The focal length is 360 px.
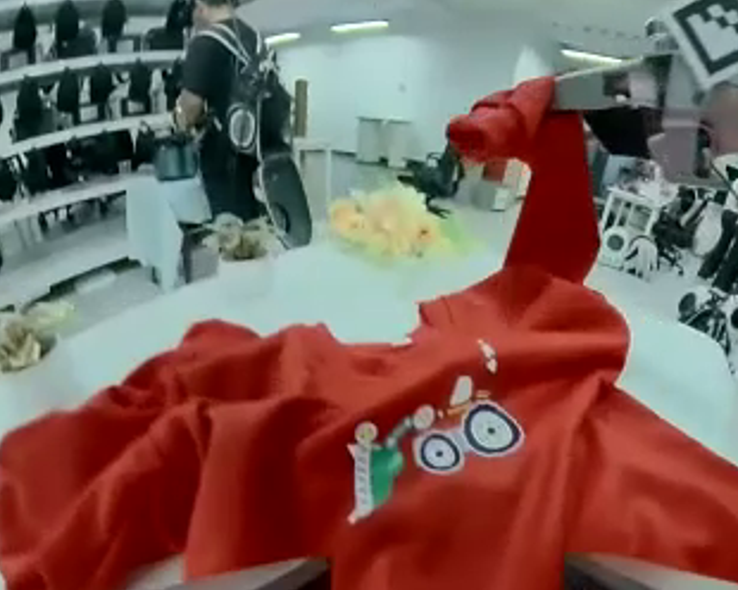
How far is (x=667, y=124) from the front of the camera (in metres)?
0.208

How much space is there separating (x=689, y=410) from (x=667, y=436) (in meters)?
0.145

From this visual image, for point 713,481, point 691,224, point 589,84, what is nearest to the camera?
point 713,481

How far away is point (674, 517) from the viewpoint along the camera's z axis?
0.405 ft

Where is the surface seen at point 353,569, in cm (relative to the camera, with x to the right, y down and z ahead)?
(-1.3, 12.2, 13.4)

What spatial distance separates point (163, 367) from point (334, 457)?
0.141 meters

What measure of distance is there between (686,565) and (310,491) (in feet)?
0.667

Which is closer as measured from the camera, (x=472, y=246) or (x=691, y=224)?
(x=472, y=246)

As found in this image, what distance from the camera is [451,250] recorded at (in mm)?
547

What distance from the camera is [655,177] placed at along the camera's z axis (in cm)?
375.4

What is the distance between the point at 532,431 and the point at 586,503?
56mm

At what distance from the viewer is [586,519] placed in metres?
0.133

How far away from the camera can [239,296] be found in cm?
40.2

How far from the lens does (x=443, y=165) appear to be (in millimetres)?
3693

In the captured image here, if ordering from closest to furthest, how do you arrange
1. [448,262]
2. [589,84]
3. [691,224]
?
[589,84], [448,262], [691,224]

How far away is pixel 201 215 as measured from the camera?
79.03 inches

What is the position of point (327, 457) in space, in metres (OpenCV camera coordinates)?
(-0.024, 0.082, 0.176)

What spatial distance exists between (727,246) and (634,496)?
202.00 inches

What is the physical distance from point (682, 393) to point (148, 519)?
46.0 cm

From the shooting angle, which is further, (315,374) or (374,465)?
(315,374)

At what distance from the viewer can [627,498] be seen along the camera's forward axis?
0.452ft

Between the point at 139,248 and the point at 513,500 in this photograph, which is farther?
the point at 139,248

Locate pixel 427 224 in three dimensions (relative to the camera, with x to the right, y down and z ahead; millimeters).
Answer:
(82, -104, 533)
